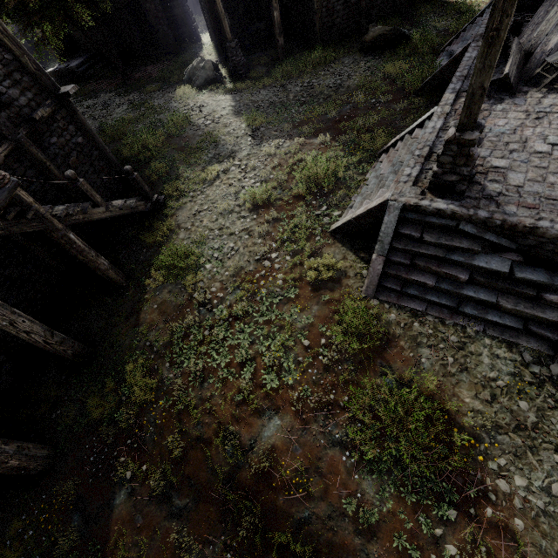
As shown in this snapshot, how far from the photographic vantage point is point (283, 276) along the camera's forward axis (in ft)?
25.1

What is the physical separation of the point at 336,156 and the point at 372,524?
10.2 metres

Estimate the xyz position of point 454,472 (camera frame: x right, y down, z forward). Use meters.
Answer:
(2.92, 3.22, 4.63)

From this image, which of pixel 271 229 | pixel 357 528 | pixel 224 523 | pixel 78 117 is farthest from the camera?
pixel 78 117

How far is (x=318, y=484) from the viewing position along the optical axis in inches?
196

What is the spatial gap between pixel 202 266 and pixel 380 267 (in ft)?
17.0

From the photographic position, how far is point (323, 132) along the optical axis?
1130 centimetres

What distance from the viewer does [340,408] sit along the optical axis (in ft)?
18.2

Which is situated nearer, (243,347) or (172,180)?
(243,347)

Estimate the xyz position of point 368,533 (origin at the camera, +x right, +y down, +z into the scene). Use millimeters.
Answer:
(1454, 4135, 4539)

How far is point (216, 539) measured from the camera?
5195mm

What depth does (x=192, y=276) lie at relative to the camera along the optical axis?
327 inches

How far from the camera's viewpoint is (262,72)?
53.5 feet

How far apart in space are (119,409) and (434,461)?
6.81 m

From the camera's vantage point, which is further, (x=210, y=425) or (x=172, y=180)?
(x=172, y=180)

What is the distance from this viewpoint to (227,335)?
701cm

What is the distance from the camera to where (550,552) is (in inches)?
155

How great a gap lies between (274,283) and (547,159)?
6.64 metres

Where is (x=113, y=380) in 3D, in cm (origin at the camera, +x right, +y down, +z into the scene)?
(-418, 257, 705)

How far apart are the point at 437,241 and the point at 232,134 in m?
10.6

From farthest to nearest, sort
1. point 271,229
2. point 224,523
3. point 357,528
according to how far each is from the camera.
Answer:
point 271,229 → point 224,523 → point 357,528

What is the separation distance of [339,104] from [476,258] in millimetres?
9707

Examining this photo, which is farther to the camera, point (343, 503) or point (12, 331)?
point (12, 331)
